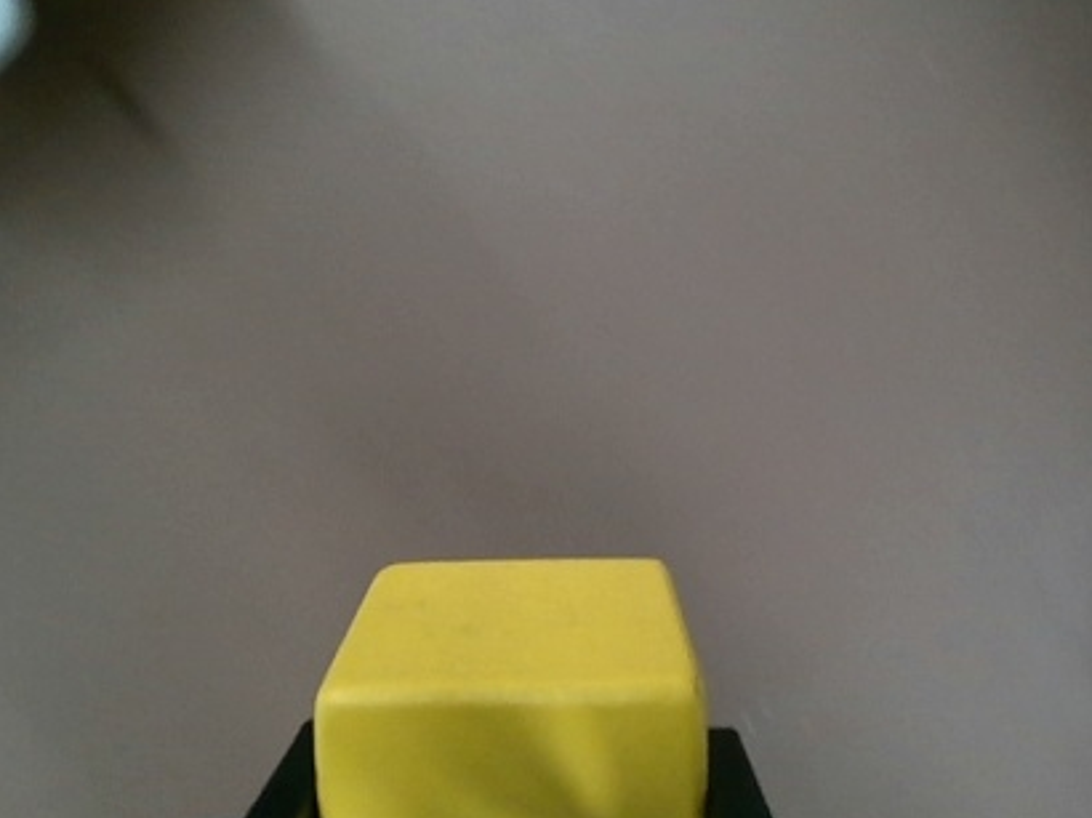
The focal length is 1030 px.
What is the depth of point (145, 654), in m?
0.540
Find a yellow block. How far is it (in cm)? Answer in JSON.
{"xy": [512, 707], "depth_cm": 13.1}
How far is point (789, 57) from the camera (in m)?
0.482
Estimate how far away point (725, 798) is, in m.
0.134
